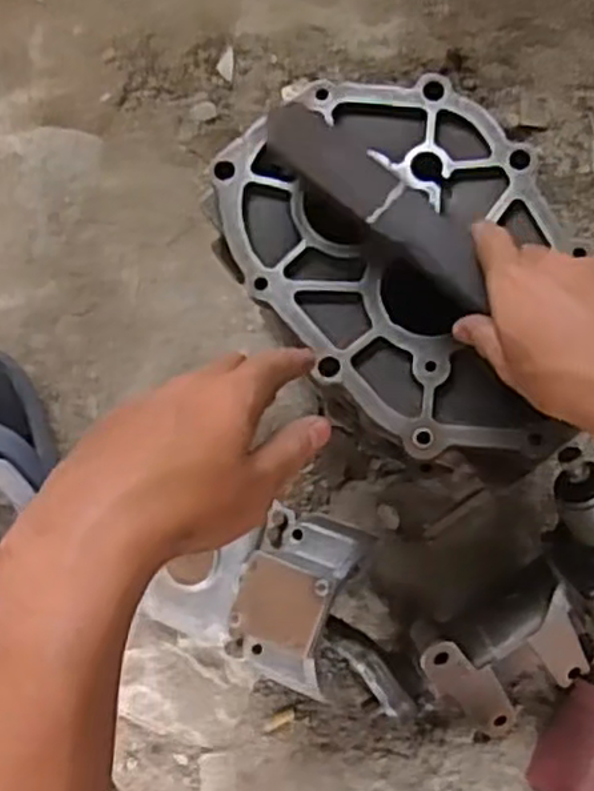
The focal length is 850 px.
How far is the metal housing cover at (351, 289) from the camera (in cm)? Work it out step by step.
Edges: (426, 75), (424, 462)
Physical span ≈ 23.8 cm
Span in the image = √((426 - 424)² + (462 - 75)²) = 387 px
Distance from the camera = focal length · physical span / span in the image = 850 · 23.8 / 387 = 52.3 cm
